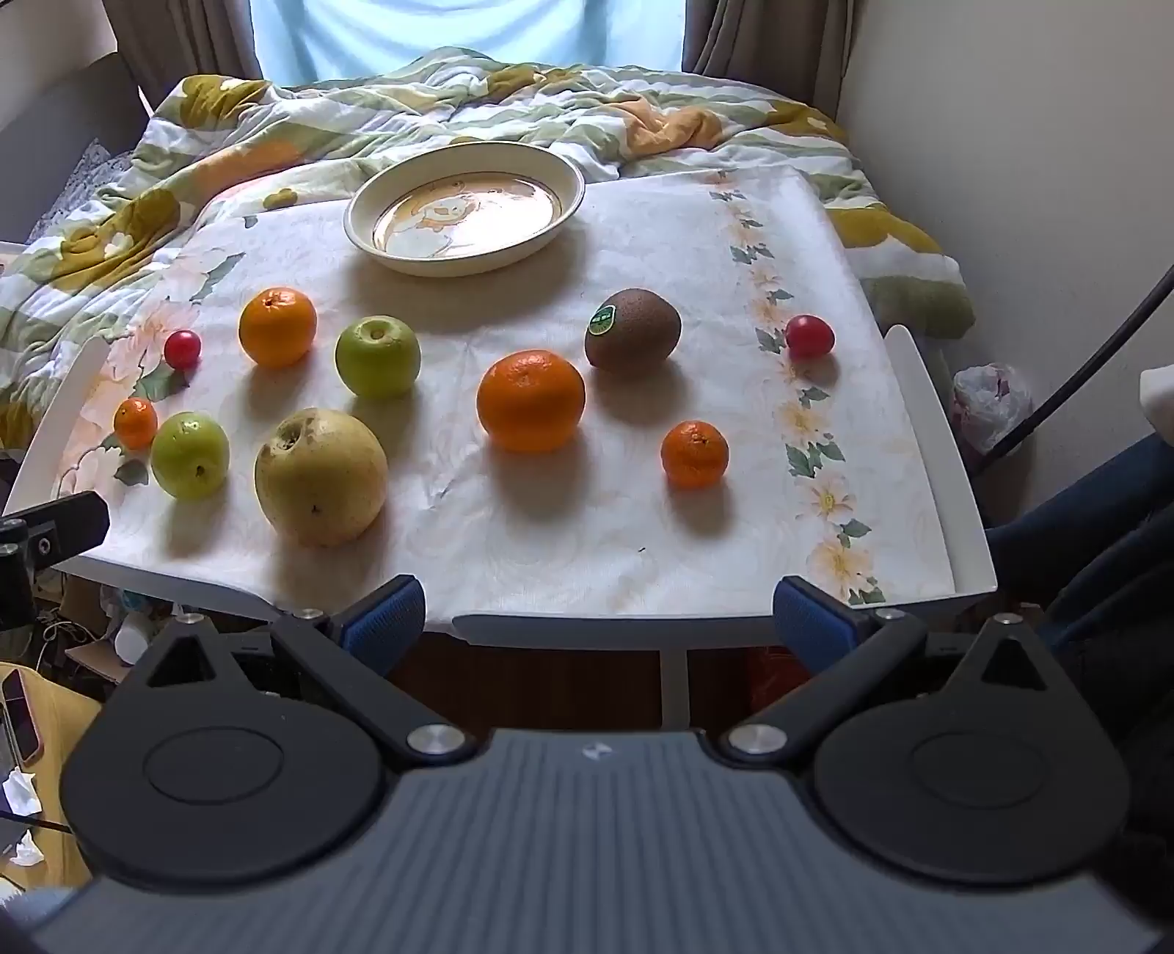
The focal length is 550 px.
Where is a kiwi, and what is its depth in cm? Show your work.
Position in the image: (633, 329)
Endpoints: (597, 311), (666, 358)
Size in the image = √((666 - 597)² + (358 - 311)²) = 83 px
Real size ≈ 4.8 cm
Depth = focal length · real size / size in the image = 550 · 4.8 / 83 = 31.8 cm
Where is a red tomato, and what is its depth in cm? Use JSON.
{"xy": [808, 336], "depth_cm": 32.4}
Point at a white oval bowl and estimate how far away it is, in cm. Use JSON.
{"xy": [532, 164], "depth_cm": 43.2}
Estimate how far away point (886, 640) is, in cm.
7.6
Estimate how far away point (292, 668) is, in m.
0.072
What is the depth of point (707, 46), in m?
1.116
